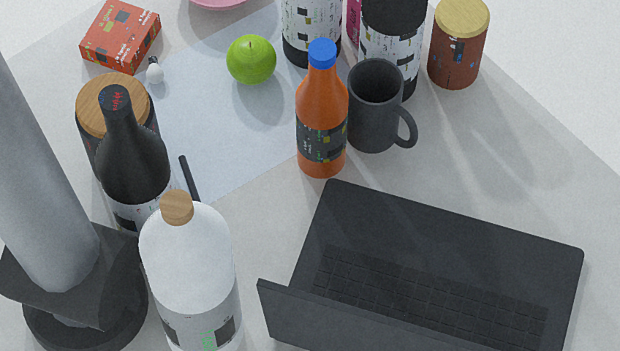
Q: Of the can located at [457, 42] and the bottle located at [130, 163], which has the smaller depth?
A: In the depth comparison of the can located at [457, 42] and the bottle located at [130, 163], the closer one is the bottle.
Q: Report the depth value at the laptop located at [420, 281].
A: The laptop located at [420, 281] is at a depth of 132cm.
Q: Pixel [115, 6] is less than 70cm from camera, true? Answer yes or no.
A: No.
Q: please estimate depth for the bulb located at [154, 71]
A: The z-distance from the camera to the bulb located at [154, 71] is 144cm.
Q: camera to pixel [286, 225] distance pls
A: From the lens, pixel [286, 225] is about 136cm away.
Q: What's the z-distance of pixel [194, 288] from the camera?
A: The z-distance from the camera to pixel [194, 288] is 109cm.
